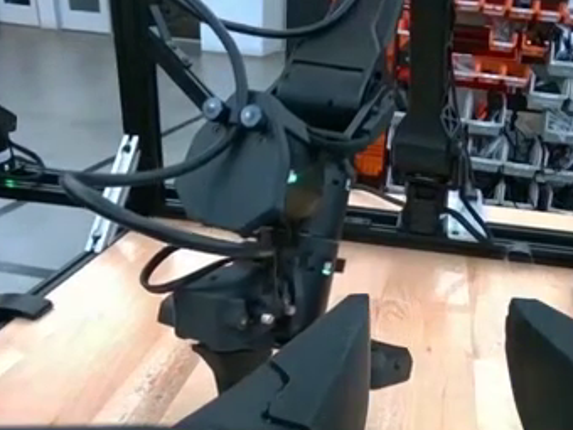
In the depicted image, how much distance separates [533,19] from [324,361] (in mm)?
2270

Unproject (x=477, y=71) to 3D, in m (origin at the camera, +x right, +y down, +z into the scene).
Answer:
(0.759, -0.571, 2.082)

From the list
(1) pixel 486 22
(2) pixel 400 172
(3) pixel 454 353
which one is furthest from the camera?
(1) pixel 486 22

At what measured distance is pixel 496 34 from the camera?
2.035 meters

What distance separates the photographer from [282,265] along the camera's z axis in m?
0.316

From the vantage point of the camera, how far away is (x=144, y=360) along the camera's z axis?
19.47 inches

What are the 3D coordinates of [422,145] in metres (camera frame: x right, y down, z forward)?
(0.156, -0.079, 0.612)

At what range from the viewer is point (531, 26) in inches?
79.47

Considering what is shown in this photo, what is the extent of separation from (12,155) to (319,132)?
665mm

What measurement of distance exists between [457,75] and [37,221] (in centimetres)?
215.3

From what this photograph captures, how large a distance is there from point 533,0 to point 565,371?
2292 mm

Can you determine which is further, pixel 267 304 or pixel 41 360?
pixel 41 360

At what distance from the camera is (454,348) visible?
496 millimetres

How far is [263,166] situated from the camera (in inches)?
11.48

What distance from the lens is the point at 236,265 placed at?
329mm

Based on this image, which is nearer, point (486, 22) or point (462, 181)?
point (462, 181)

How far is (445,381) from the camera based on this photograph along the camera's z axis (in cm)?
45.5

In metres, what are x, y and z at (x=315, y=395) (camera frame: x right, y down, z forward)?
(0.004, 0.022, 0.066)

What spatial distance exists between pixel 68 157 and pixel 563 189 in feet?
8.267

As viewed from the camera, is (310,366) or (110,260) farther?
(110,260)

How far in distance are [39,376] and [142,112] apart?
358 mm

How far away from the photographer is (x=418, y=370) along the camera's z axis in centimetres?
47.0

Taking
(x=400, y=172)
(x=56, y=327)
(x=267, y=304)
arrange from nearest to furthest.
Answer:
(x=267, y=304)
(x=56, y=327)
(x=400, y=172)
